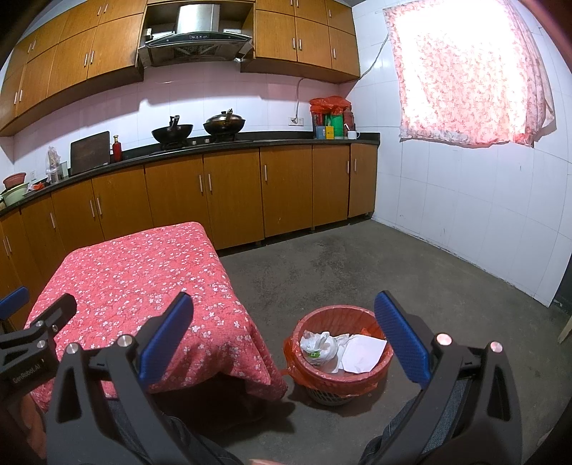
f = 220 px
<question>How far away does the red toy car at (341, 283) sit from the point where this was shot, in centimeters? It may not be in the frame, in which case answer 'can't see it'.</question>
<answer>can't see it</answer>
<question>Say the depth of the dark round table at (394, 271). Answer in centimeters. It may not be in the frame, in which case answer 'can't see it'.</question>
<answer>can't see it</answer>
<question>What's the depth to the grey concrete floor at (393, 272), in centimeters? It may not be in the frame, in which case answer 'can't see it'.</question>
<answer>123 cm</answer>
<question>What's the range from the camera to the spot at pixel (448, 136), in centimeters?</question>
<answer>117 cm</answer>
